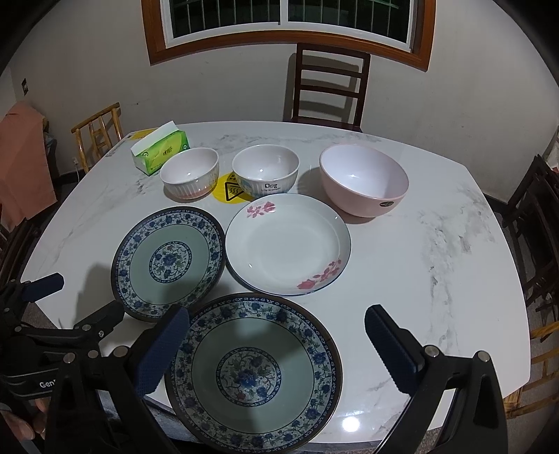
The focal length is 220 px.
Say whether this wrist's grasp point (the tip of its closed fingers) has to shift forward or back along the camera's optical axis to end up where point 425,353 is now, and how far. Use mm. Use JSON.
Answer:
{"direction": "back", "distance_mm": 71}

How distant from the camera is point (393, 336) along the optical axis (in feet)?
0.24

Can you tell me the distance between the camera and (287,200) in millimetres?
336

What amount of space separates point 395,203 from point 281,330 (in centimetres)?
23.0

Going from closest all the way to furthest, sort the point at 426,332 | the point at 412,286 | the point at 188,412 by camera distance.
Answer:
the point at 188,412 < the point at 426,332 < the point at 412,286

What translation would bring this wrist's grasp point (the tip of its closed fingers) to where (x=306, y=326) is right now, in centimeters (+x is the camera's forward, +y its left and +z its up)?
(9.9, -3.3, -5.9)

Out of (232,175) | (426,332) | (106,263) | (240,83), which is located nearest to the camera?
(426,332)

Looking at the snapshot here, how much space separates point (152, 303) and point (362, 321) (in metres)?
0.28

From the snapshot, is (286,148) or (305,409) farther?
(286,148)

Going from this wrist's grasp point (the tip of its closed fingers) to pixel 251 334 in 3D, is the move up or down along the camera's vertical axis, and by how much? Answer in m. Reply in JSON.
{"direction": "down", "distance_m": 0.071}

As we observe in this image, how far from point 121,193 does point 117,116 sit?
1.22 metres

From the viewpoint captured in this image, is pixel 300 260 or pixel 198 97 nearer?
pixel 300 260

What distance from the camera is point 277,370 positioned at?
0.21 m

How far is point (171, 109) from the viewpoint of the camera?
1029mm

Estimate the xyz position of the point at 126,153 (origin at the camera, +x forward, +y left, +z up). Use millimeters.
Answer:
(537, 491, 293)

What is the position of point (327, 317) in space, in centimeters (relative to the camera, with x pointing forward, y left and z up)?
(25.0, -6.4, -9.3)

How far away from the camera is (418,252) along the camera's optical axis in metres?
0.30

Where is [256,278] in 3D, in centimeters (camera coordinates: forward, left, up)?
(27.0, 2.5, -4.6)

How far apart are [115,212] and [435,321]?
24.54 inches

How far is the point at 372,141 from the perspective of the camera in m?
0.52

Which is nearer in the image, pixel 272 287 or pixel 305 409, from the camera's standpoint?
pixel 305 409

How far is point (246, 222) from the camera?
320 mm

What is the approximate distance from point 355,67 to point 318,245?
1043mm

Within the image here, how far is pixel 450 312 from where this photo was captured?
236 millimetres

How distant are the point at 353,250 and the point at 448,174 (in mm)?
458

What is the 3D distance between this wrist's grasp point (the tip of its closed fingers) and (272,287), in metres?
0.13

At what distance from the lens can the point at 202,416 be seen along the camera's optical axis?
0.17 metres
